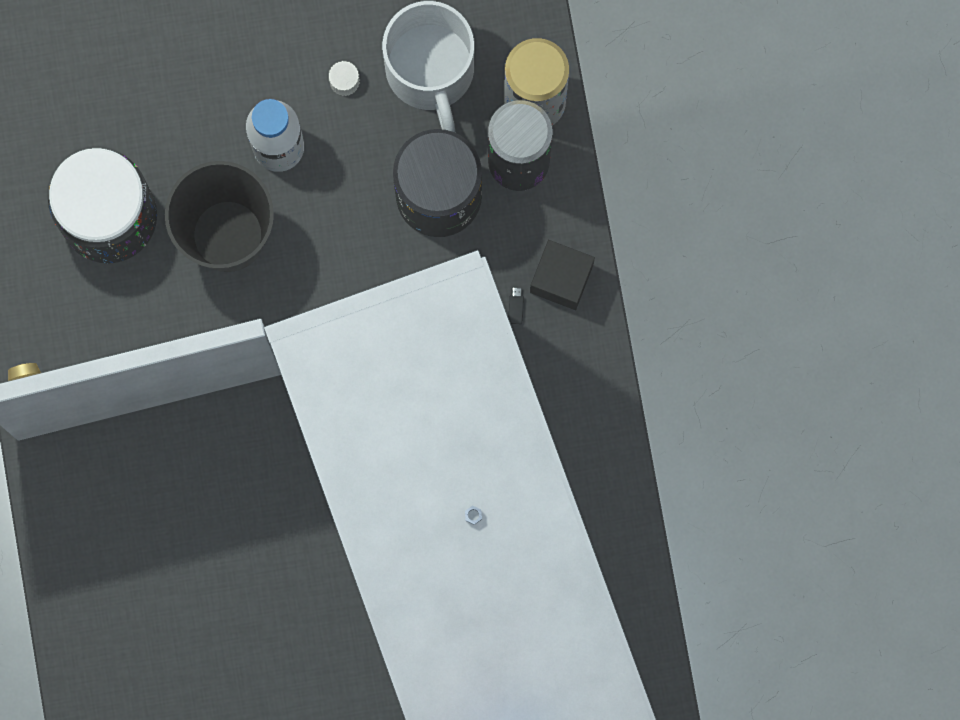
The distance between the lens and the spot at pixel (890, 594) is 13.0 feet.
The distance between the lens and the cap near (344, 78) is 10.1 feet.
The distance between the lens and the can near (438, 182) is 9.8 feet.
The distance between the lens and the jar near (102, 205) is 9.8 feet.
